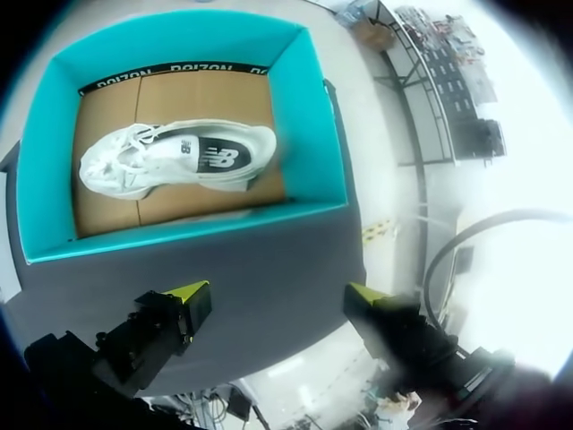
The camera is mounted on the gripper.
> Estimate depth: the teal box located at (309, 116).
237 mm
> Camera distance of the surface at (313, 126)?
234 mm
> Work out how far the surface at (389, 159) is from the camera's viewpoint.
1736 mm
> Answer this for the image: the surface at (327, 90) closer to the camera than the surface at (143, 224)? (Y/N)
Y
> Range to the surface at (276, 315)?
359 mm
> How far away from the viewer does the surface at (259, 236) sit?
333 mm
